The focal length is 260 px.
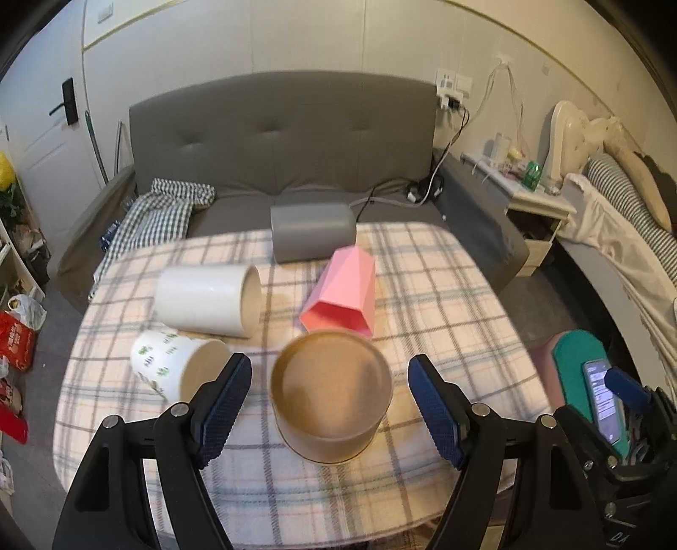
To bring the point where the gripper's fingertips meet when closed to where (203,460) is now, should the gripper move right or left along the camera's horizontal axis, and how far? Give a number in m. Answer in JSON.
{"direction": "left", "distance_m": 0.038}

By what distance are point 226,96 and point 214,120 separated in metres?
0.10

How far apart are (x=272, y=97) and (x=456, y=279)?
78.5cm

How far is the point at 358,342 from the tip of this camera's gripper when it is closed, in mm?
40

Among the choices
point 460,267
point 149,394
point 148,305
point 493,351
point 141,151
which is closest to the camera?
point 149,394

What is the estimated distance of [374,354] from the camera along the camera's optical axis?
160 millimetres

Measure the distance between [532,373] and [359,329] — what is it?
0.22 meters

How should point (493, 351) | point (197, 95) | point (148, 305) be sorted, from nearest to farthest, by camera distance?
point (493, 351) < point (148, 305) < point (197, 95)

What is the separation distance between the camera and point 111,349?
22.7 centimetres

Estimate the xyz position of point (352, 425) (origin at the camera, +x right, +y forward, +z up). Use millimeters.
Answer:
(13, 128, -74)

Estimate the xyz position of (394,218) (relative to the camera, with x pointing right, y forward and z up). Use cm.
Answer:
(20.7, 78.5, 22.4)

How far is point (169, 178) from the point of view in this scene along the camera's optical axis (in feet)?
2.56

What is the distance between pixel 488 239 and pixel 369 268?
1.769 ft

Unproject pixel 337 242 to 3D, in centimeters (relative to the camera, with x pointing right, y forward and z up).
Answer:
(1.1, 30.7, 5.7)

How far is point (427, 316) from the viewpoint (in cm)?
28.4

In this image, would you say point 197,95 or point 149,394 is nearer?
point 149,394

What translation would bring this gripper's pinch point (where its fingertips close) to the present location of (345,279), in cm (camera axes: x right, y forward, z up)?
(1.5, 10.8, 4.4)

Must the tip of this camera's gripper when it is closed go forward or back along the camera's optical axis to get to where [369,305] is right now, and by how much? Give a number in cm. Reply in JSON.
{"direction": "forward", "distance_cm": 10.3}

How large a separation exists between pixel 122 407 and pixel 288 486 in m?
0.18

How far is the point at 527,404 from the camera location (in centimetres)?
20.3

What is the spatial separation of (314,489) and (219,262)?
0.29 m

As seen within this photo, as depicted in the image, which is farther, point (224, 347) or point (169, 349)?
point (224, 347)

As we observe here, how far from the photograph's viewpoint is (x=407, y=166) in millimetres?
851

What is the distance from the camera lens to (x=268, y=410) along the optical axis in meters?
0.21

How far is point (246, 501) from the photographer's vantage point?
149 mm

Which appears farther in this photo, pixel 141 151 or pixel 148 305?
pixel 141 151

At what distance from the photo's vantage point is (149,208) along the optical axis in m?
0.68
